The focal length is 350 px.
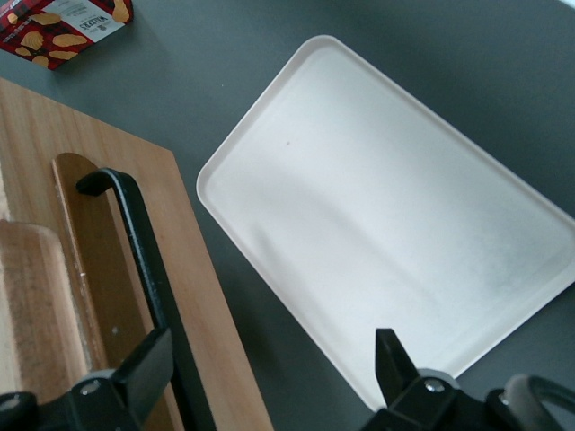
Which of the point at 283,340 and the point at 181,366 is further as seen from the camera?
the point at 283,340

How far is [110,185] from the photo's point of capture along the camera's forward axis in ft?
0.762

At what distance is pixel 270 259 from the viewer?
43.0cm

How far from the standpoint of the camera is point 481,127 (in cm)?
34.9

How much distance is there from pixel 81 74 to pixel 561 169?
70.8cm

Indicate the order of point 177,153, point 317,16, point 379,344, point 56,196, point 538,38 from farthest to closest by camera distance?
point 177,153 > point 317,16 > point 538,38 > point 56,196 > point 379,344

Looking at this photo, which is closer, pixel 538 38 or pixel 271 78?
pixel 538 38

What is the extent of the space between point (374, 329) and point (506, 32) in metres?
0.336

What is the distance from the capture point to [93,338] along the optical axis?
194 mm

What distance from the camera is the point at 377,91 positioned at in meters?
0.393

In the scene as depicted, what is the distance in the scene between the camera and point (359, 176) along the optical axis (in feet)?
1.296

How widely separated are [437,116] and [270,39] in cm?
24.0

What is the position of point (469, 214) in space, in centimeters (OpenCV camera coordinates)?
(17.9, -0.2, 34.7)

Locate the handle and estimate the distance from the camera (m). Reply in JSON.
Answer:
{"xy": [145, 252], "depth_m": 0.215}

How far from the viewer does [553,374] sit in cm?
31.3

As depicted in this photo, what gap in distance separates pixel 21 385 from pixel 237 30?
46.4 cm

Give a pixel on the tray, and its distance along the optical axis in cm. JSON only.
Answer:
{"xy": [386, 206], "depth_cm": 38.1}

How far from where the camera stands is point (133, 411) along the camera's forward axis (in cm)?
10.6

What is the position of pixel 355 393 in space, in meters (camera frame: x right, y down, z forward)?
(0.070, 0.197, 0.380)
